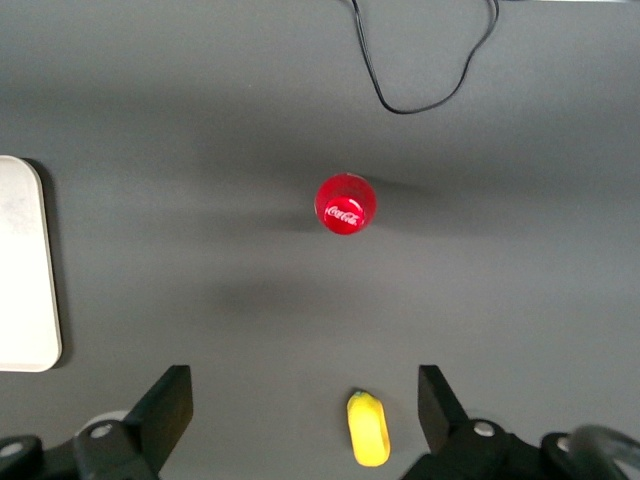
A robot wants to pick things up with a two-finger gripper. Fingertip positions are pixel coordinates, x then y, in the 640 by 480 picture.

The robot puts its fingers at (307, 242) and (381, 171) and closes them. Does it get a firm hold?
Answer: Yes

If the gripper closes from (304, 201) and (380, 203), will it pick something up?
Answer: Yes

